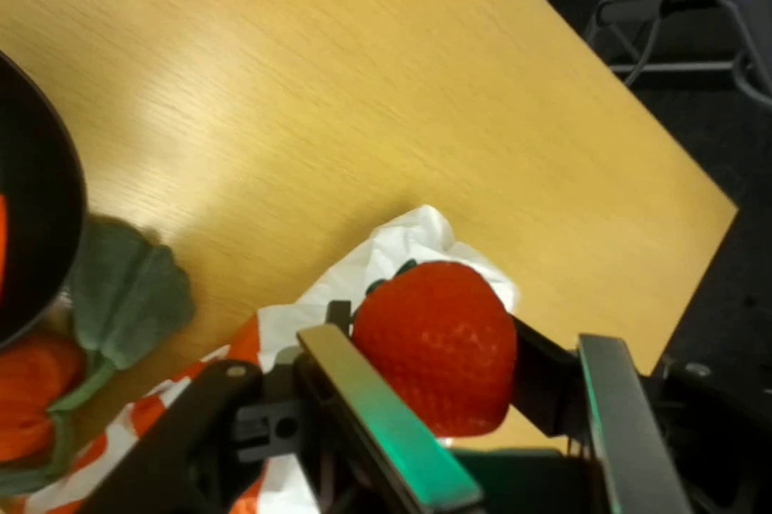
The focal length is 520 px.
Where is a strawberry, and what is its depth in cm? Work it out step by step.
Location: (435, 334)
Edges: (391, 279), (506, 412)
Size in the image = sqrt((506 - 391)**2 + (412 - 279)**2) = 176 px
Physical size ~ 4.5 cm
Distance from the camera = focal length * physical size / size in the image = 520 * 4.5 / 176 = 13.3 cm
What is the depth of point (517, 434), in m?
0.591
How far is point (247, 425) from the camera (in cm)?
10.0
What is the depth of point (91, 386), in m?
0.302
